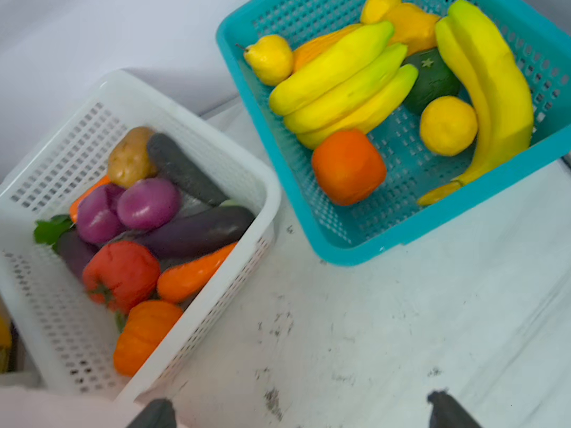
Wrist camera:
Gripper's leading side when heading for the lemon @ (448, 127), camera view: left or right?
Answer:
Right
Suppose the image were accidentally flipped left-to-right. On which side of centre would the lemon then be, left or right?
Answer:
Left
